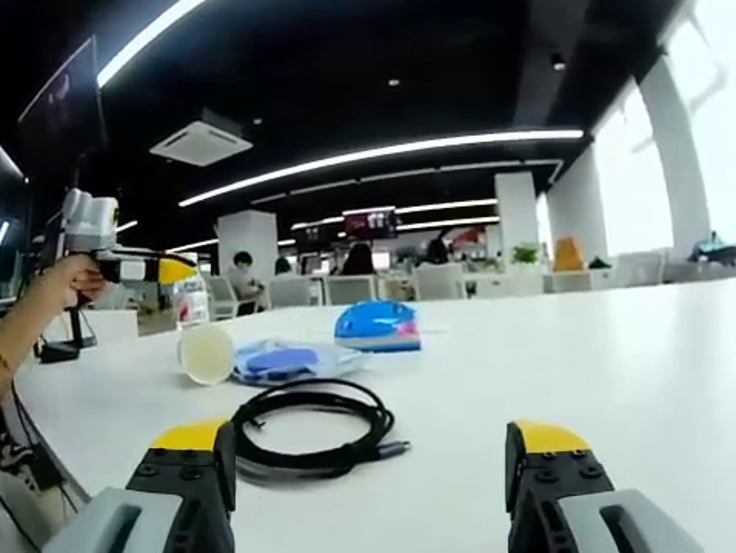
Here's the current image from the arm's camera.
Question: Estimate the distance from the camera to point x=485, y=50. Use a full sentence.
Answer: The estimated depth of point x=485, y=50 from the camera is 2.4 metres.

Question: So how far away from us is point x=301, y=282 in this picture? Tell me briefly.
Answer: The depth at point x=301, y=282 is 3.1 metres.

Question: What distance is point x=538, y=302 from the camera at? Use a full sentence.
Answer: In this image, the depth of point x=538, y=302 is roughly 0.9 metres.

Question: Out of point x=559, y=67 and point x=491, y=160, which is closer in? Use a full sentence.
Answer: For point x=559, y=67 versus point x=491, y=160, closer to the camera is point x=559, y=67.

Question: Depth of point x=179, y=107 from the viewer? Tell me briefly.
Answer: The range from the camera to point x=179, y=107 is 2.7 metres.

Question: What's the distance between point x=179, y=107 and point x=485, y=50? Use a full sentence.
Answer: Measured in 3D, the distance from point x=179, y=107 to point x=485, y=50 is 3.1 metres.

